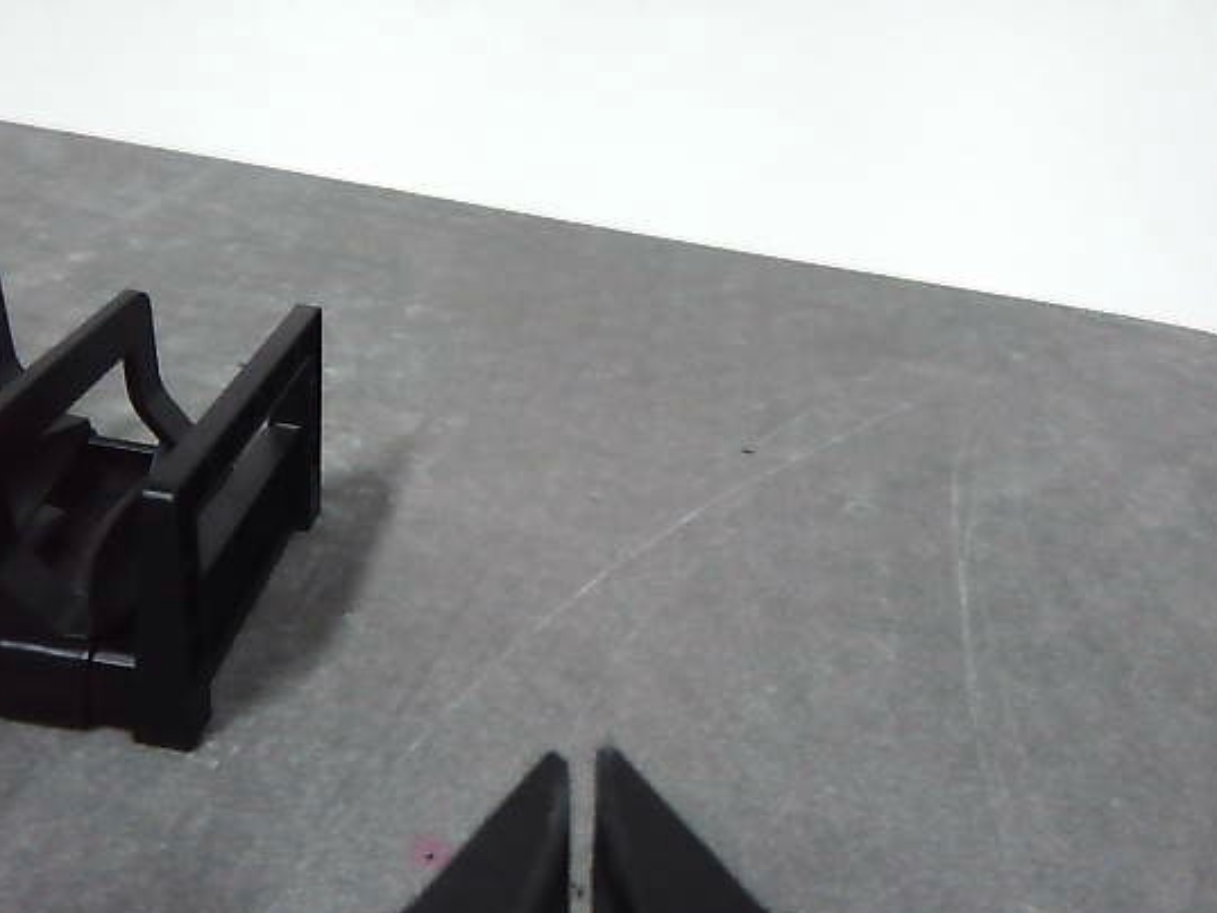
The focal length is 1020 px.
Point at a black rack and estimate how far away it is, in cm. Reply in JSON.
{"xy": [39, 567], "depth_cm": 26.1}
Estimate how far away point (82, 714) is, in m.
0.266
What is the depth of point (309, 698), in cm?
29.1
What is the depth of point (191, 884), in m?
0.236
